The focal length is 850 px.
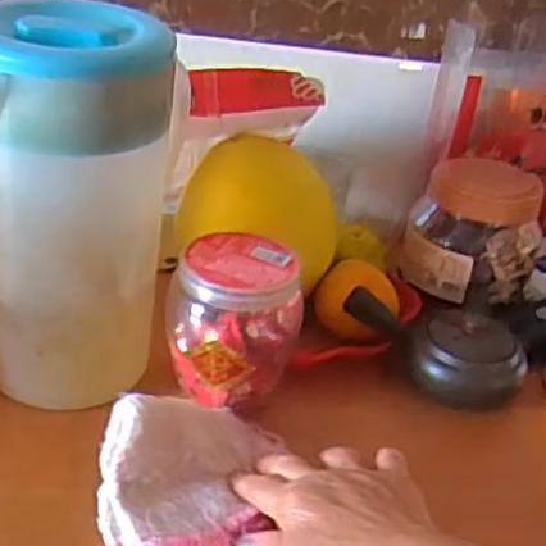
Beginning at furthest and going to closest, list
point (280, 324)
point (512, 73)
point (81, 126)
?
point (512, 73)
point (280, 324)
point (81, 126)

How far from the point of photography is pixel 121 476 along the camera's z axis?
0.518 m

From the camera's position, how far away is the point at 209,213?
67.2 centimetres

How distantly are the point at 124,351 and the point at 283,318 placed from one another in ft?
0.382

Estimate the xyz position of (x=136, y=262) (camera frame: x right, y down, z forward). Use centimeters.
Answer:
(-9.3, -0.7, 57.5)

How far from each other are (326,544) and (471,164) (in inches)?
16.62

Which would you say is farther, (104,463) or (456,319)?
(456,319)

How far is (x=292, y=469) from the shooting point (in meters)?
0.524

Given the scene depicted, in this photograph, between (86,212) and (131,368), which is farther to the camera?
(131,368)

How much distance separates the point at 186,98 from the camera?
644 millimetres

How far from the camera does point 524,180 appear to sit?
760 millimetres

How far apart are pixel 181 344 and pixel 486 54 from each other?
1.500 feet

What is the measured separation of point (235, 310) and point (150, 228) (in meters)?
0.085

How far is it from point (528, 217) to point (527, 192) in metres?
0.021

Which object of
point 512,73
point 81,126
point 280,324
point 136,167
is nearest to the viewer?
point 81,126

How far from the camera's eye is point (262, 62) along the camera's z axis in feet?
2.934

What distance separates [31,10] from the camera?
528 millimetres

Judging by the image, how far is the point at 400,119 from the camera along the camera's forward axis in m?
0.883

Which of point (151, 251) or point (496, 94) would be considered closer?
point (151, 251)

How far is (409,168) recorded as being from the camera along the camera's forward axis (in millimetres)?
899

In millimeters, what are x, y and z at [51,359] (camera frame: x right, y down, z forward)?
(-151, 59, 575)

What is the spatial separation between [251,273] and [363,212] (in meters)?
0.375

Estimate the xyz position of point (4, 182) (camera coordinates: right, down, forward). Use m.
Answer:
(-0.168, -0.057, 0.528)
